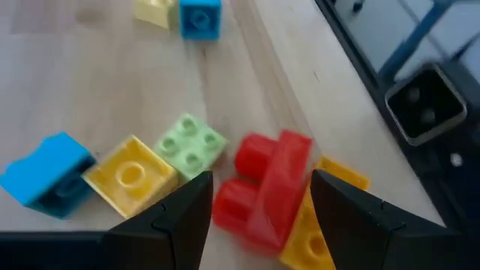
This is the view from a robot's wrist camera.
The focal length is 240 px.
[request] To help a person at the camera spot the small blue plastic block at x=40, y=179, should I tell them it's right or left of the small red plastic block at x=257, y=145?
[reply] left
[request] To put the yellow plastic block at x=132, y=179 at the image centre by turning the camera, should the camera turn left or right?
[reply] left
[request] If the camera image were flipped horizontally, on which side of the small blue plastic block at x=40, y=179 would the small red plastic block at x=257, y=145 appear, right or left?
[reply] left
